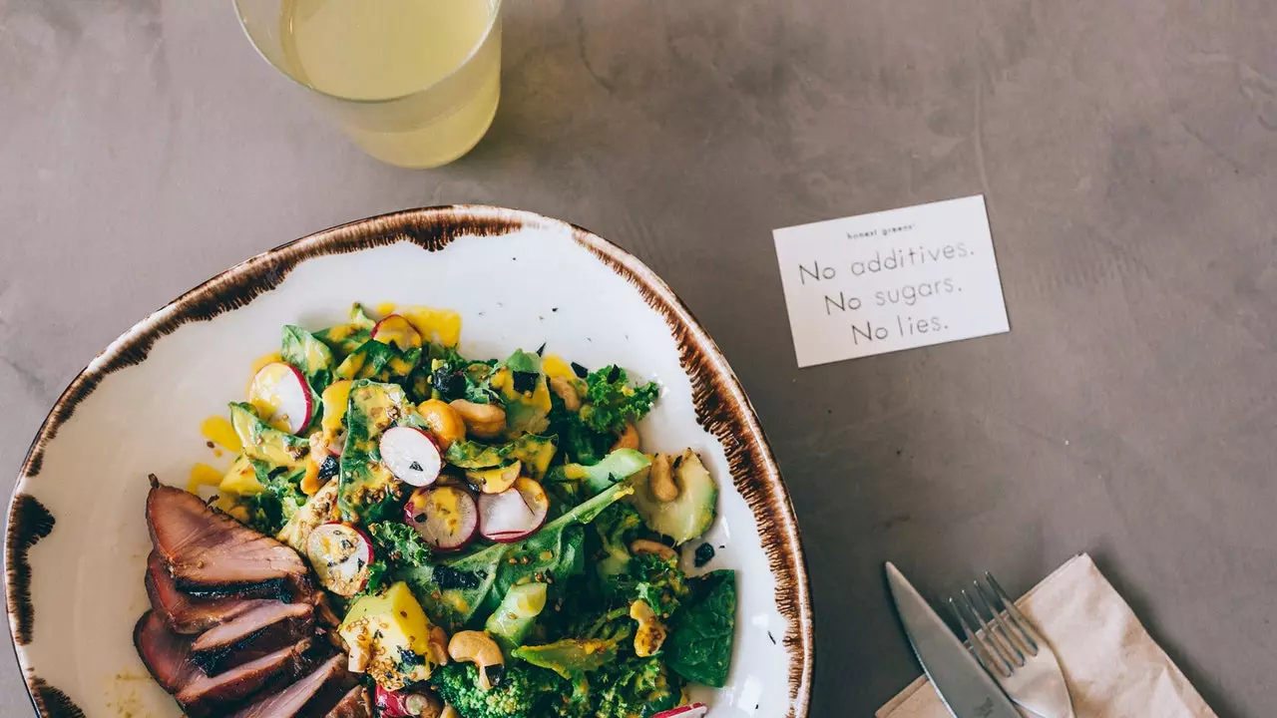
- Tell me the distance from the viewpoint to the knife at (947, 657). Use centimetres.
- 41.3 cm
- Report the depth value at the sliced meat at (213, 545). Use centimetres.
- 37.7 cm
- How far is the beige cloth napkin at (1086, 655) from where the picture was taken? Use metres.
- 0.424 m
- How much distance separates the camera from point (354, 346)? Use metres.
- 0.396 m
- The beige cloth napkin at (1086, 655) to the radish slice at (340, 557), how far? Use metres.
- 0.291 m
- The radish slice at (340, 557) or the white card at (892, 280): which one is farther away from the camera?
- The white card
